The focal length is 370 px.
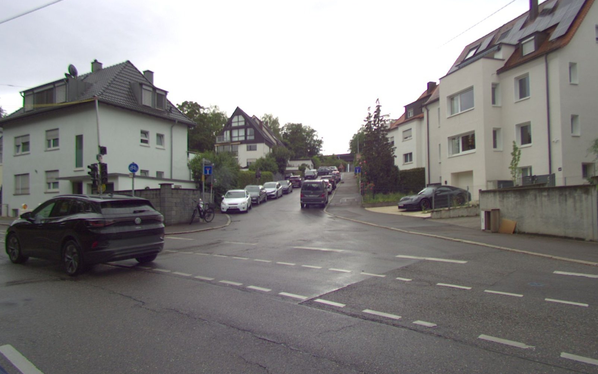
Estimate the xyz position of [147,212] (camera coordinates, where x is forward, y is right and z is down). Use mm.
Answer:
(6960, -2858, 475)

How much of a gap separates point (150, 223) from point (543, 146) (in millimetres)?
23718

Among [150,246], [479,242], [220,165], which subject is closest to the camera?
[150,246]

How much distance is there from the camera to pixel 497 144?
2579 cm

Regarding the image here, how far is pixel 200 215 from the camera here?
18.5 metres

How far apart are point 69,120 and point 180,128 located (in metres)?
7.93

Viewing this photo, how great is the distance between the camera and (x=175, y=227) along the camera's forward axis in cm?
721

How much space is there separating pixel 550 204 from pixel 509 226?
1.64 meters

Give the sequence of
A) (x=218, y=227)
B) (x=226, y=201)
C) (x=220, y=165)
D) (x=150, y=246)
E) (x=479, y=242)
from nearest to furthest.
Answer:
(x=150, y=246)
(x=479, y=242)
(x=218, y=227)
(x=226, y=201)
(x=220, y=165)

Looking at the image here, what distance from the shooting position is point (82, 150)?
25895mm

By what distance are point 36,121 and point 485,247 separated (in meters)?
31.1

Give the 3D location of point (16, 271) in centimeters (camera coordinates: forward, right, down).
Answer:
(778, -603, 175)

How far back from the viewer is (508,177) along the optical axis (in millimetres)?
24998

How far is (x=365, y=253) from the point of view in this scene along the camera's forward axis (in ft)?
30.0

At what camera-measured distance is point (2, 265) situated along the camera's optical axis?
8.42m

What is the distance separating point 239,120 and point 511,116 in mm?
52326

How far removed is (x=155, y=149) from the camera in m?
28.2

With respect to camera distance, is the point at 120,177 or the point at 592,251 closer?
the point at 592,251

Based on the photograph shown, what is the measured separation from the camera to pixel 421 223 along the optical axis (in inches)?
651

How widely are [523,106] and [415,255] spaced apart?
20.4 metres

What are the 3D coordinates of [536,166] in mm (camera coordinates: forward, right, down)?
(23017, 14545, -1187)

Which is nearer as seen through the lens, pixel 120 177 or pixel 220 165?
pixel 120 177

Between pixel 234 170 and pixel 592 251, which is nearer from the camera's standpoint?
pixel 592 251
